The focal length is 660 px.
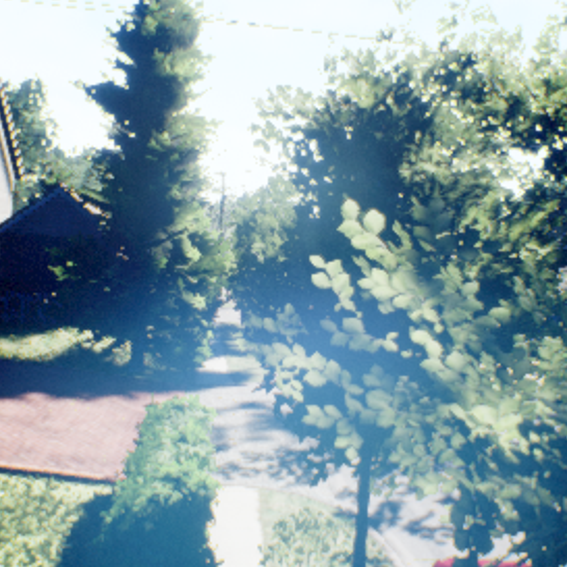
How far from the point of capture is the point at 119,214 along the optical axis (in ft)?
74.8

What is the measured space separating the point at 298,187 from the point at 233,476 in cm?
754

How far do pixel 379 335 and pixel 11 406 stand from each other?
41.0 ft

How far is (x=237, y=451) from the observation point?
51.5 ft

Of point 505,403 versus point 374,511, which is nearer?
point 505,403

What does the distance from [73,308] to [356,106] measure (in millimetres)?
17251

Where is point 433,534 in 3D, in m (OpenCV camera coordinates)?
(2.60, 4.37, 11.75)

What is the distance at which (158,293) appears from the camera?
22.5 metres

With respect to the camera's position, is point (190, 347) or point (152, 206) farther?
point (190, 347)

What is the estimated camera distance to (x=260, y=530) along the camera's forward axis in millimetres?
11223

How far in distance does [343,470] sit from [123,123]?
1503 centimetres

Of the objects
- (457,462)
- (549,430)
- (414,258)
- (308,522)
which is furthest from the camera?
(308,522)

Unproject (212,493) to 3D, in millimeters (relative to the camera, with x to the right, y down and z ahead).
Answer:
(-860, 2528, 8114)

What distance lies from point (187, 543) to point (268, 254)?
3725 millimetres

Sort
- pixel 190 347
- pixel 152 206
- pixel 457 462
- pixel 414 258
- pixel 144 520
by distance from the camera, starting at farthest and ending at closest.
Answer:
pixel 190 347, pixel 152 206, pixel 144 520, pixel 457 462, pixel 414 258

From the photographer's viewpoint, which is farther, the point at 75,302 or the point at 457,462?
the point at 75,302

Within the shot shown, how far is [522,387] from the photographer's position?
1862 mm

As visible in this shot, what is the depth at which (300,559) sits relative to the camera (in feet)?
33.2

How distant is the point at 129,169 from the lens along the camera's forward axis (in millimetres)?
21882

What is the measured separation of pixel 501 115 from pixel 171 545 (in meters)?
27.5

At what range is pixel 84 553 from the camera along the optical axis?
977 centimetres

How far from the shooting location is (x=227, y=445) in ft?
53.2

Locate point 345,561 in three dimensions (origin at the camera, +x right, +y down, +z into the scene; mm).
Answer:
(938, 4210, 10229)
